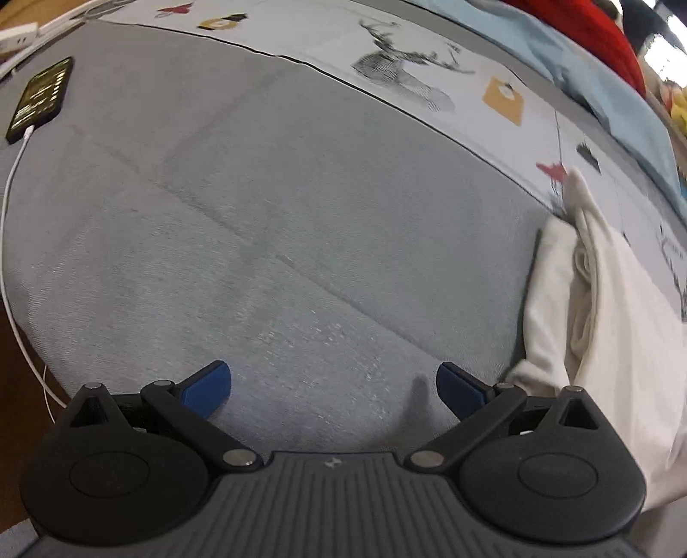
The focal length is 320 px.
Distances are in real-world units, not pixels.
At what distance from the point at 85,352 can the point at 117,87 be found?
0.280 metres

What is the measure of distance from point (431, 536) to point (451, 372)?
0.097 metres

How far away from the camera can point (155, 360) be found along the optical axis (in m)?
0.152

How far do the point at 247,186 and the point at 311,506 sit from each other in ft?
0.657

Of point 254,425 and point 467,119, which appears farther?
point 467,119

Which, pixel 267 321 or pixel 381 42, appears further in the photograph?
pixel 381 42

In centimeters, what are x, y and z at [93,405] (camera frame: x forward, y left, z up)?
(7.3, 7.6, -3.7)

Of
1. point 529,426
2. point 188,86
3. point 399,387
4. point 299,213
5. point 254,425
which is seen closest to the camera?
point 529,426

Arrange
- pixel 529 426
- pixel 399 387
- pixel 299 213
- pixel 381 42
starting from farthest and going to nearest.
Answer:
pixel 381 42
pixel 299 213
pixel 399 387
pixel 529 426

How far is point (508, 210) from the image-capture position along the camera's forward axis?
248 millimetres

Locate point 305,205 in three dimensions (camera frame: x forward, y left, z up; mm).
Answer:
(208, 19, 54)

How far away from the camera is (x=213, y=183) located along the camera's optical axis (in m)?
0.202

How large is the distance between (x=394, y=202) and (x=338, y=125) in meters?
0.089

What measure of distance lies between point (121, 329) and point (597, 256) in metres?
0.330

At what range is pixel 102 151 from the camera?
198 millimetres

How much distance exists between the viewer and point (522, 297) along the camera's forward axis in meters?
0.215

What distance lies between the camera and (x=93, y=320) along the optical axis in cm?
15.1

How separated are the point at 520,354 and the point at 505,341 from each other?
1.7cm

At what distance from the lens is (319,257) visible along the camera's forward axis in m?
0.195

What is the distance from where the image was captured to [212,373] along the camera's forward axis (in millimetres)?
123

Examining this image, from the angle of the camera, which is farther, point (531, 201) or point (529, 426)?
point (531, 201)

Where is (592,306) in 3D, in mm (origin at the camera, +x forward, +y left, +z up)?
(165, -176, -15)

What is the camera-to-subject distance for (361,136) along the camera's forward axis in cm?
24.7
